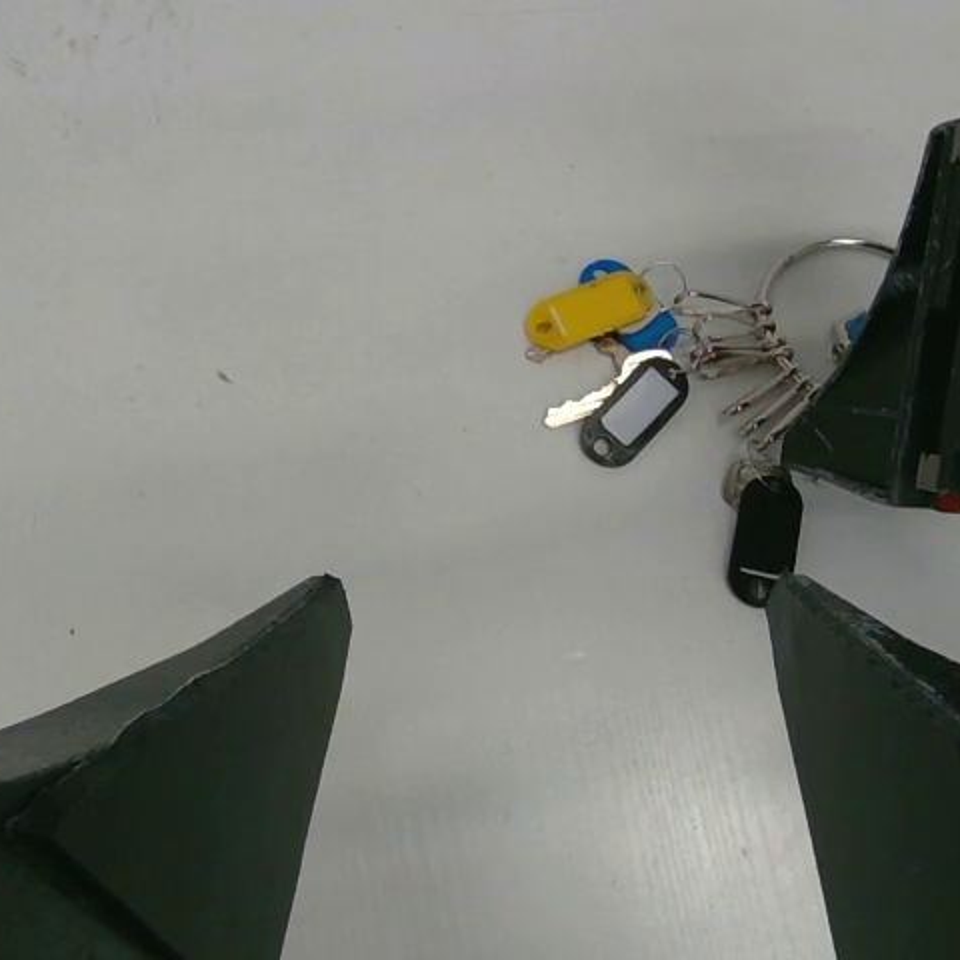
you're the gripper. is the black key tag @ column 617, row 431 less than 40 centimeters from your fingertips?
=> Yep.
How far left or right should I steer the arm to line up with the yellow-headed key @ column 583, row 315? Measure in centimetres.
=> 0.4 centimeters right.
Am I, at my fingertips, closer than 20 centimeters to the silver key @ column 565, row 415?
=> Yep.
